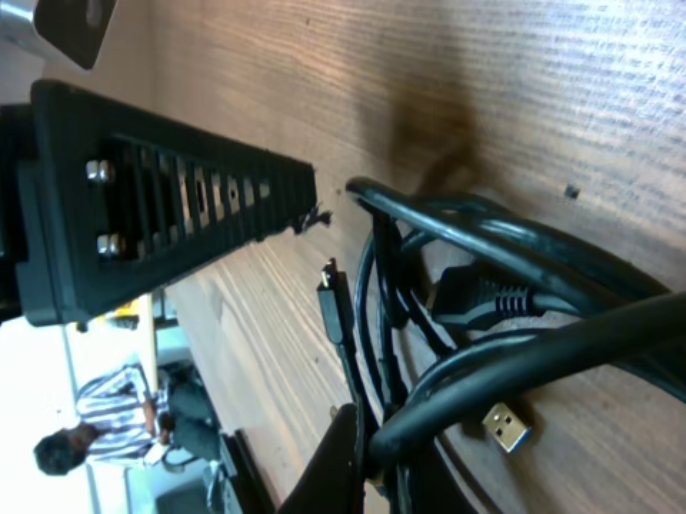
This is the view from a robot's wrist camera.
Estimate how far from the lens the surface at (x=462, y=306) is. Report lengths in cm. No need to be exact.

14 cm

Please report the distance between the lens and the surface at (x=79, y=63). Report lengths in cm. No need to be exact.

18 cm

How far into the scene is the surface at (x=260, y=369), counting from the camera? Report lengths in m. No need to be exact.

0.39 m

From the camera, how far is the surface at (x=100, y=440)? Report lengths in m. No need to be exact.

2.44 m

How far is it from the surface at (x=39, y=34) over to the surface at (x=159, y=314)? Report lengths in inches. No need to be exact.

88 in

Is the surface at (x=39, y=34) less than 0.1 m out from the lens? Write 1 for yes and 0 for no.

0

